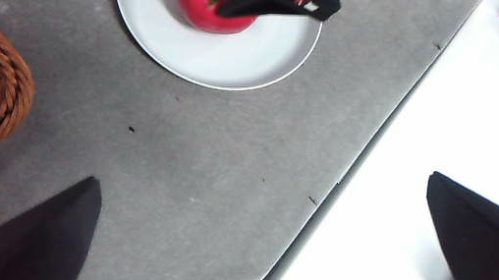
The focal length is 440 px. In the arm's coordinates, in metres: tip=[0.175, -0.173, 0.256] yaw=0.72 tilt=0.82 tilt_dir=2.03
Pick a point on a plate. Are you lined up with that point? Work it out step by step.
Plate: pixel (268, 53)
Going straight down, the gripper lands at: (185, 246)
Offset right in the image: about 0.062 m
Offset up in the image: about 0.164 m
Image right, in the arm's axes = (cos(yaw), sin(yaw)) = (cos(0.72), sin(0.72)) = (0.752, 0.659)
Image up, in the arm's axes = (-sin(yaw), cos(yaw)) = (-0.659, 0.752)
Move = offset right * image right + offset up * image up = 0.062 * (0.752, 0.659) + 0.164 * (-0.659, 0.752) = (-0.061, 0.164) m
Target = tip + move = (0.175, -0.173) + (-0.061, 0.164) = (0.114, -0.009) m
Length of the move = sqrt((-0.061)^2 + 0.164^2) = 0.175 m
Lined up (within 0.02 m)? 0.175 >= 0.02, so no
